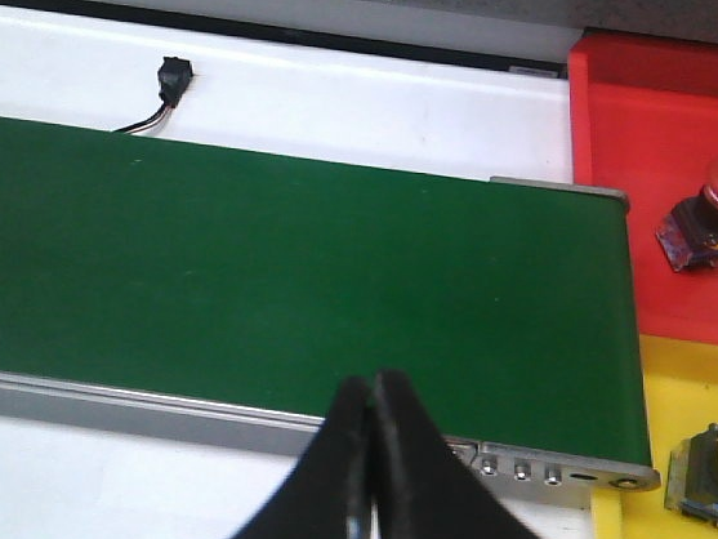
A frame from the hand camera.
### Between point (441, 377) and the button at (714, 214), which is at greater depth?
A: point (441, 377) B: the button at (714, 214)
B

### What's the range from the camera to point (576, 297)?
A: 555 mm B: 176 mm C: 312 mm
C

### Looking at this photo, what's the depth of point (240, 508)?
A: 927 mm B: 1557 mm C: 552 mm D: 329 mm
D

